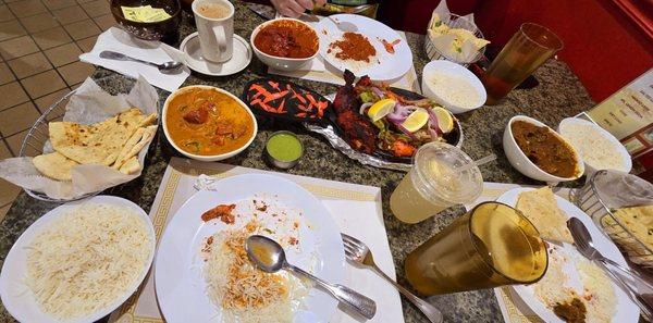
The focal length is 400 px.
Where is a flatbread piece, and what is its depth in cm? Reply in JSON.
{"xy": [95, 137], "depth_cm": 55.1}
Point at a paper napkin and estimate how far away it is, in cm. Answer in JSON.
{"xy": [137, 52], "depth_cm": 68.9}
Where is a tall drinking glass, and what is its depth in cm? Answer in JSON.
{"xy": [479, 252], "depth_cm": 40.5}
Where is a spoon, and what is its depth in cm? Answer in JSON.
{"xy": [278, 261], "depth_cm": 48.7}
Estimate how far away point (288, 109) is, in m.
0.638
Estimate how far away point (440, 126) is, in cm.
67.9
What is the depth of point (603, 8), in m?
0.940
